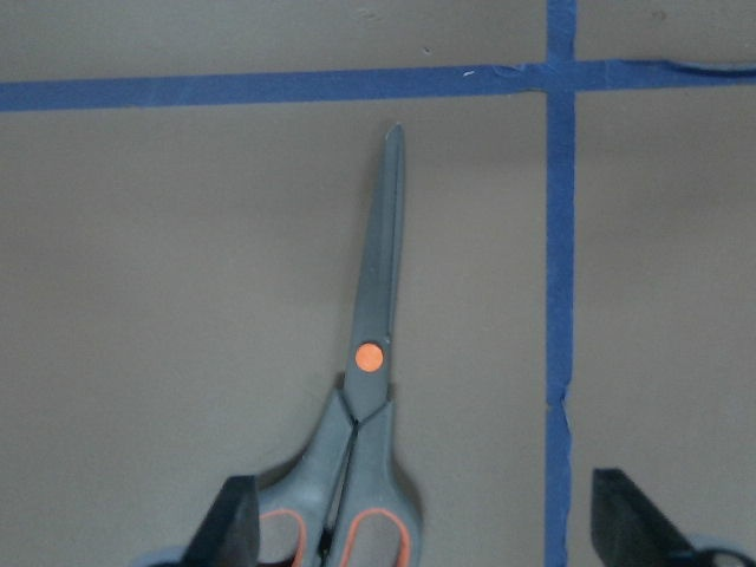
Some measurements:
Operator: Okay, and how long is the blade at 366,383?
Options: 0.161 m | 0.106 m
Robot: 0.106 m
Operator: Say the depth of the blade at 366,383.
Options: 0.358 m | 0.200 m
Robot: 0.200 m
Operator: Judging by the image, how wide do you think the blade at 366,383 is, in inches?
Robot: 0.5 in
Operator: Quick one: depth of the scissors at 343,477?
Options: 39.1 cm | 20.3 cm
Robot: 20.3 cm
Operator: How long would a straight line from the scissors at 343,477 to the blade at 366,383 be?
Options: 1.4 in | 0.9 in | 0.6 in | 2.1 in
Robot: 1.4 in
